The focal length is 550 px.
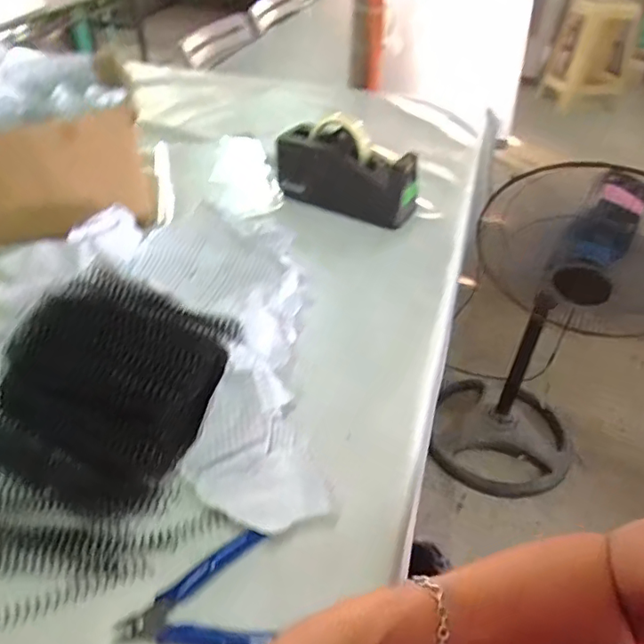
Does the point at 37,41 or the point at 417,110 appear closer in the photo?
the point at 417,110

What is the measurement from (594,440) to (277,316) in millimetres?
1255

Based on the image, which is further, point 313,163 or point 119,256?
point 313,163

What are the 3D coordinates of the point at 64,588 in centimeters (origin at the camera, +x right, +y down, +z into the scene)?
(-17.9, 18.5, 38.5)

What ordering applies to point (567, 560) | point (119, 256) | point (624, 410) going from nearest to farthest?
point (567, 560), point (119, 256), point (624, 410)

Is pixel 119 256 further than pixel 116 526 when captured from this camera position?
Yes

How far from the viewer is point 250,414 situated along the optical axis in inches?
18.81

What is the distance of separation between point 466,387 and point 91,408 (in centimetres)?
118.3

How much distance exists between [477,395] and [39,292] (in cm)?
118.5

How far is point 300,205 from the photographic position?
0.789 m

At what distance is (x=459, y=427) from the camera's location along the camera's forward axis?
1.404m

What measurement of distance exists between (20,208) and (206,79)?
730 mm

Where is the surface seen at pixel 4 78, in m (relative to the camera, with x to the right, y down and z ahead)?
(-0.392, -0.301, 0.686)

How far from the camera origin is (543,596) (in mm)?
328

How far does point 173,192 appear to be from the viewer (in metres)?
0.800

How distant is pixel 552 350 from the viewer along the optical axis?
147.3 cm

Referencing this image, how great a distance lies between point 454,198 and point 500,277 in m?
0.358

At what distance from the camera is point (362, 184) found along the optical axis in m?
0.756

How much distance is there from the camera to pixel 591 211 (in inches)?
36.38

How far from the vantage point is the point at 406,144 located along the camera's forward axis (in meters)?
1.126

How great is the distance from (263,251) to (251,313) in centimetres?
14.6

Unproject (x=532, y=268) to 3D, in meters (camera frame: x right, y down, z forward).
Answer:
(0.402, -0.103, 1.058)

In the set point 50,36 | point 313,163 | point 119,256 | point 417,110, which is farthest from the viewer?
point 50,36
